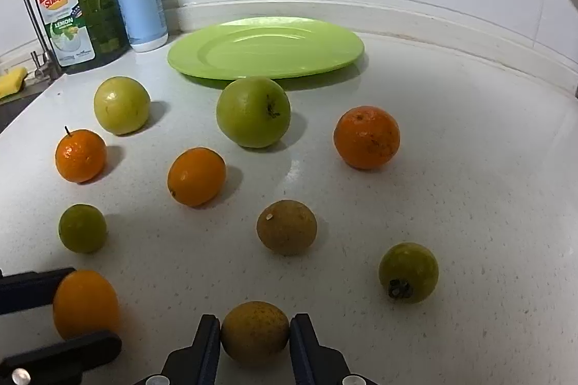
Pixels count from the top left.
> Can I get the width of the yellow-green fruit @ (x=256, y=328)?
around 2.7 cm
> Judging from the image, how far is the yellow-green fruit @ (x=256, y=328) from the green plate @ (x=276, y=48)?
around 33.3 cm
